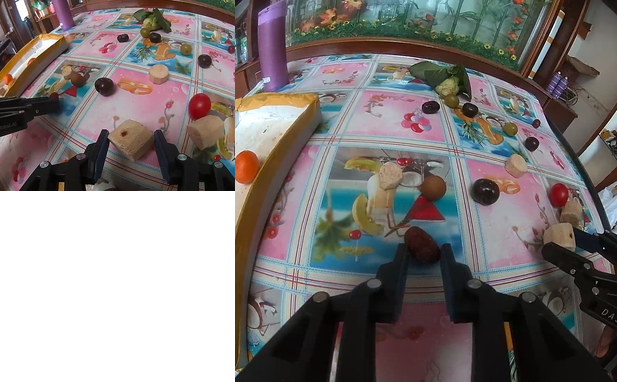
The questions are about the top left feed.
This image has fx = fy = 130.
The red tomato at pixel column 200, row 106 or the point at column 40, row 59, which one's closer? red tomato at pixel column 200, row 106
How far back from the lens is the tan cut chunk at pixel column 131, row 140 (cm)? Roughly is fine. 10
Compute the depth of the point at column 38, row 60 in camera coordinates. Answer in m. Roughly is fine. 0.25
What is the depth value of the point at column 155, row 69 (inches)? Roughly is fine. 7
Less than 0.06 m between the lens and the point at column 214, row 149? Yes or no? no
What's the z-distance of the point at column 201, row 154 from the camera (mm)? 108
